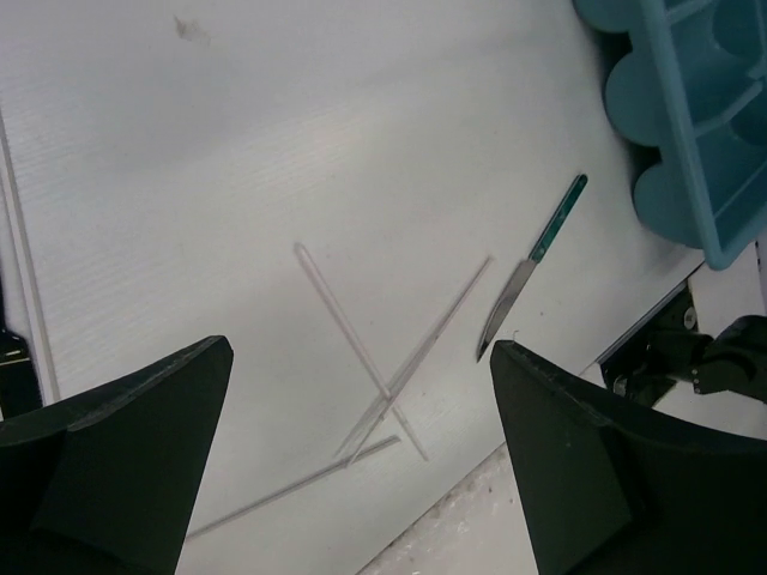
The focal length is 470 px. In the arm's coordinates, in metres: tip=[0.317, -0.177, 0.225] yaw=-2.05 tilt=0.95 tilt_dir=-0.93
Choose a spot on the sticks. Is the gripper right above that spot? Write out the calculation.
Sticks: at (361, 347)
Going straight down, the gripper lands at: (217, 302)
Offset right in the image: about 0.113 m
Offset up in the image: about -0.042 m
Image right, in the arm's axes = (cos(yaw), sin(yaw)) = (cos(-2.05), sin(-2.05)) = (-0.461, -0.887)
Image up, in the arm's axes = (-sin(yaw), cos(yaw)) = (0.887, -0.461)
Move = offset right * image right + offset up * image up = 0.113 * (-0.461, -0.887) + (-0.042) * (0.887, -0.461) = (-0.089, -0.081) m
Target = tip + move = (0.317, -0.177) + (-0.089, -0.081) = (0.228, -0.258) m
Distance to move = sqrt((-0.089)^2 + (-0.081)^2) = 0.120 m
Lined up (within 0.02 m)? 0.120 >= 0.02, so no
